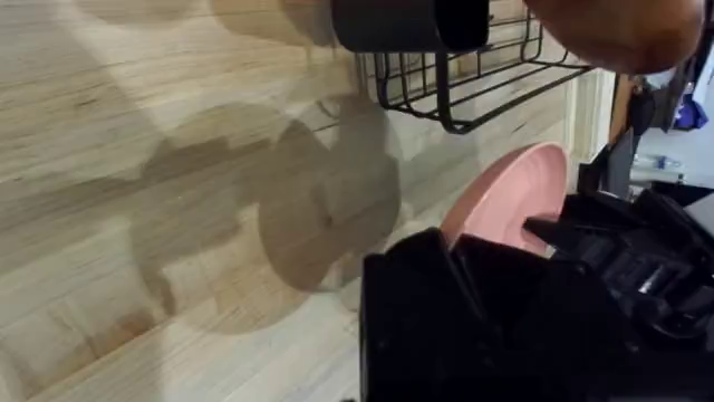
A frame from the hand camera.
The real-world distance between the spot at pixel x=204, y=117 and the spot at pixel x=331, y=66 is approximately 0.119m.
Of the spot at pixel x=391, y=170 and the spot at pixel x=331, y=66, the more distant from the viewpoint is the spot at pixel x=391, y=170.
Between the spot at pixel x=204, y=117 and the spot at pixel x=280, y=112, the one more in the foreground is the spot at pixel x=204, y=117.
